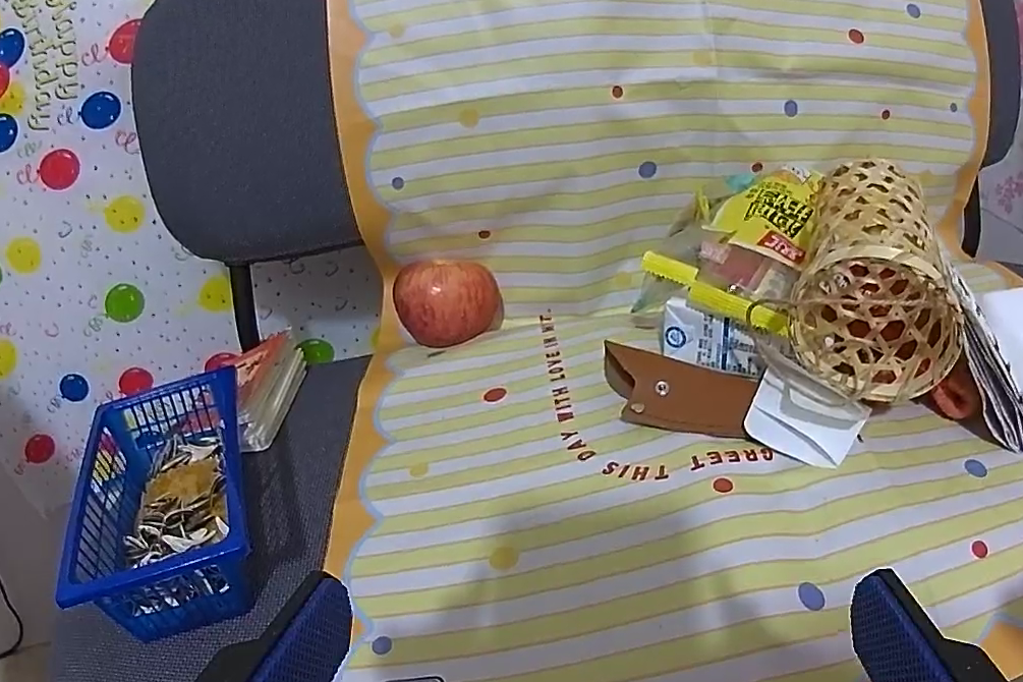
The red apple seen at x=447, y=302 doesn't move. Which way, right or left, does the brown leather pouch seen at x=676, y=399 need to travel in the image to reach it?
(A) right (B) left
B

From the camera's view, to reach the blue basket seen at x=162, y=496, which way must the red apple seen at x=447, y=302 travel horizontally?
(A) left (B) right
A

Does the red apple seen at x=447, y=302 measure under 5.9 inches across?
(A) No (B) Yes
B

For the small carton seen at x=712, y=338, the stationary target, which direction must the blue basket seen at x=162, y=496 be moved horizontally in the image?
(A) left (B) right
B

